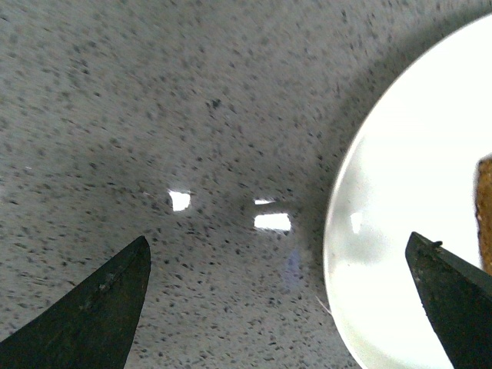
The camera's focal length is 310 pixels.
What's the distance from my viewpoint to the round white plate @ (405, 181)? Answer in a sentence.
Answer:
It's 5.4 inches away.
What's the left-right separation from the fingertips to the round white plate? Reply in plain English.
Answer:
Roughly 2.4 inches to the right for the round white plate.
